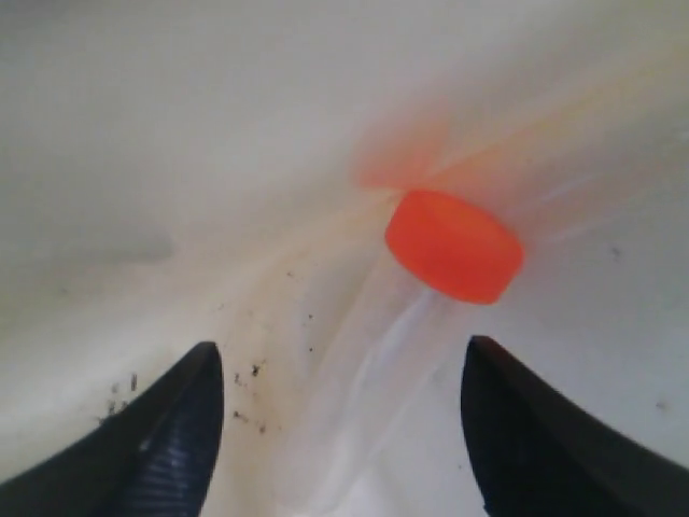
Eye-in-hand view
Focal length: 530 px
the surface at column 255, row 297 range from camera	18.0 cm.
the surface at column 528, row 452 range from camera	8.6 cm.
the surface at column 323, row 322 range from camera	18.0 cm.
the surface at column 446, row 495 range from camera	17.8 cm.
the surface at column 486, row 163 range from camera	14.7 cm.
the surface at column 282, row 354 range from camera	18.5 cm.
